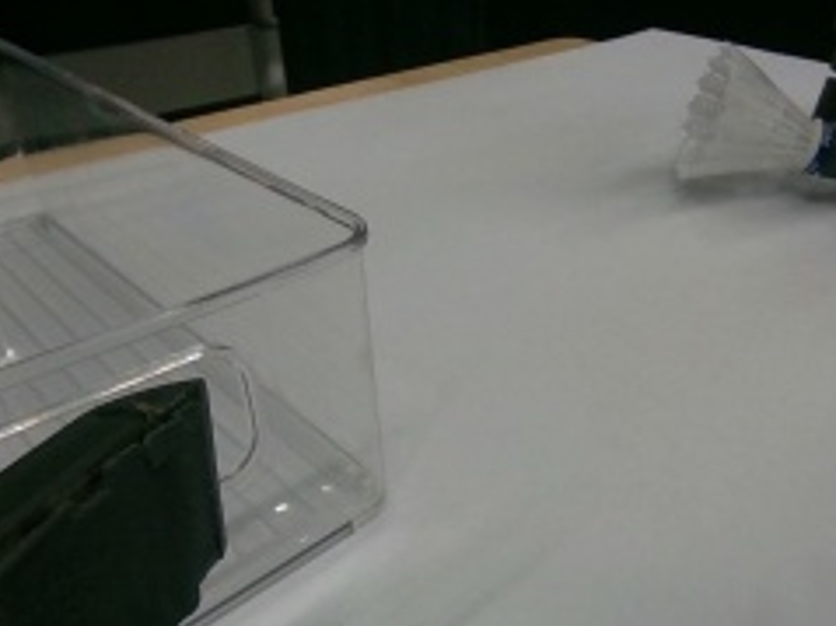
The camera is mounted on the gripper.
Tell me the width of the white plastic shuttlecock at (750, 131) in the real world.
Options: 2.1 inches | 1.0 inches
Answer: 2.1 inches
